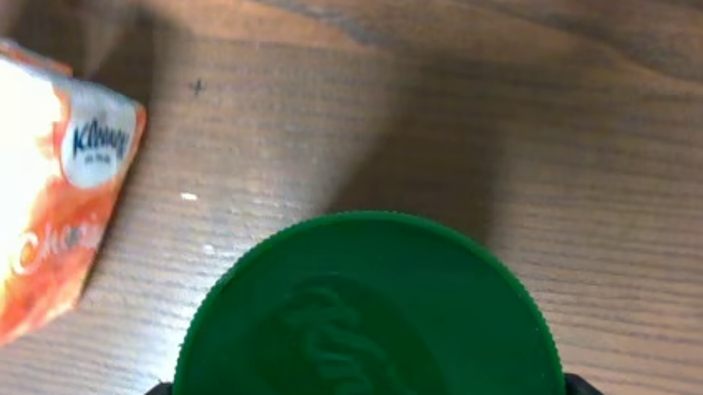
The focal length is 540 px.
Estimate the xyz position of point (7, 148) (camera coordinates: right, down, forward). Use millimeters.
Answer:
(-80, -11, 127)

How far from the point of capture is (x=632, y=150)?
0.17 metres

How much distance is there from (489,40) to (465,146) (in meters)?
0.03

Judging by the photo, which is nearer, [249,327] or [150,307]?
[249,327]

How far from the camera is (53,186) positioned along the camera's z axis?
13.7 cm

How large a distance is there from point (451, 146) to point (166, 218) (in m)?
0.10

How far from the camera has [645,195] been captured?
166mm

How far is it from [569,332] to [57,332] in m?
0.17

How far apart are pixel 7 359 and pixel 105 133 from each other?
0.318 feet

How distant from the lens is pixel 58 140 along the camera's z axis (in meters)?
0.13

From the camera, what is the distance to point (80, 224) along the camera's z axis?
156 millimetres

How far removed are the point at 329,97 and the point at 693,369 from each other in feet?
0.48

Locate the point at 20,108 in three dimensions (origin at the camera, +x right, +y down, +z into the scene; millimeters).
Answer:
(-77, -20, 127)

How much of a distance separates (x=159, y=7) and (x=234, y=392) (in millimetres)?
136

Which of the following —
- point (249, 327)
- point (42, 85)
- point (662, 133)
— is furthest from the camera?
point (662, 133)

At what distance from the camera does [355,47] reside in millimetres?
172

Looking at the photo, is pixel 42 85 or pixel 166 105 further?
pixel 166 105

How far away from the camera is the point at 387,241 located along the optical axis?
9.0 cm

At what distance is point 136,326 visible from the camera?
0.18 meters

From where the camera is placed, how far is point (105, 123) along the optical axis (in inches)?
5.88

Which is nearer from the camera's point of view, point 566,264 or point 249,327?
point 249,327

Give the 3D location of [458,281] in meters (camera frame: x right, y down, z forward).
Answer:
(0.018, 0.014, 0.089)

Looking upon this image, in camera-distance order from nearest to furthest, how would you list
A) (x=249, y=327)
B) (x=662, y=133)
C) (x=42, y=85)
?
(x=249, y=327) < (x=42, y=85) < (x=662, y=133)
